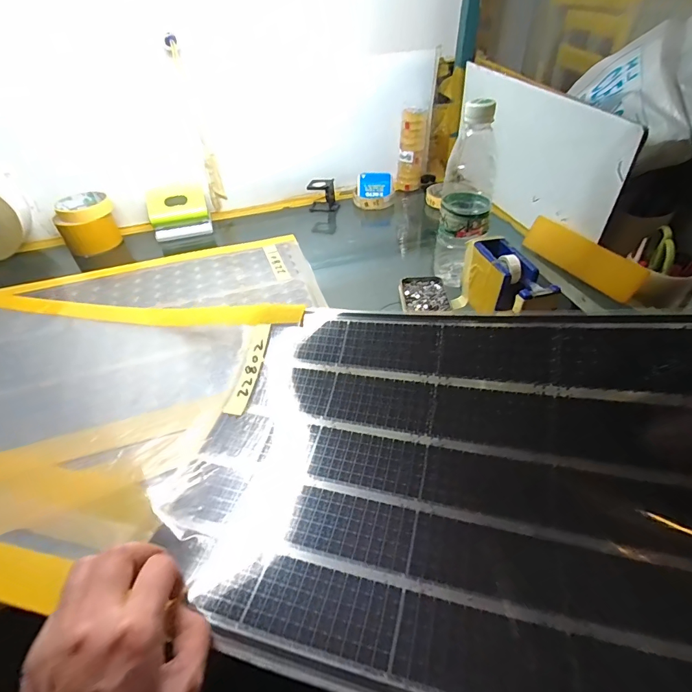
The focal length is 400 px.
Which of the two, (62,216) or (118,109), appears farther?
(118,109)

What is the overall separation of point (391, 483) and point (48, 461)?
12.55 inches

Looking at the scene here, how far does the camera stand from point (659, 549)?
280mm

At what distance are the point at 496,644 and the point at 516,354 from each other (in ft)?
0.73

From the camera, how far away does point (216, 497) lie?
33.3cm

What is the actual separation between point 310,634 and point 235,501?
0.12 m

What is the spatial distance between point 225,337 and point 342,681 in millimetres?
361

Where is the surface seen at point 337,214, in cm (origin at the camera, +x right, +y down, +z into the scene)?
(-1.7, -27.4, 83.3)

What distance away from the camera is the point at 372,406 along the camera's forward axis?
0.39m

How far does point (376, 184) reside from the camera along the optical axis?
0.79 meters

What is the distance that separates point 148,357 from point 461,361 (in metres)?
0.37

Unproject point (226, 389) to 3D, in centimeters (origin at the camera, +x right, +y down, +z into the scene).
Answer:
(-12.9, 4.7, 43.1)

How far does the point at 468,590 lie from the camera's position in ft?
0.89

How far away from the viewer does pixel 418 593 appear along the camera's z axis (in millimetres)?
273

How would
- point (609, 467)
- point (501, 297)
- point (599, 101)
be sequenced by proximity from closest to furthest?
point (609, 467)
point (501, 297)
point (599, 101)

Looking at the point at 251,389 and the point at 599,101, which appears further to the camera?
the point at 599,101

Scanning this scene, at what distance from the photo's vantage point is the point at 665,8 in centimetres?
55.7

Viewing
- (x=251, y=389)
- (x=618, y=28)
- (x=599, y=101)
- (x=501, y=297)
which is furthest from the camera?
(x=618, y=28)

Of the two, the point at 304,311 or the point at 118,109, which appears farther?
the point at 118,109

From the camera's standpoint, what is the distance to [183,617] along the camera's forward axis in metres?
0.26

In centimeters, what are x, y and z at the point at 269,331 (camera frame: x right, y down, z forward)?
(-8.8, -1.7, 46.0)

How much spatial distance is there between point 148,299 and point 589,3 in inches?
35.41

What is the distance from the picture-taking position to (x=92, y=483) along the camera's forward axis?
0.36 m
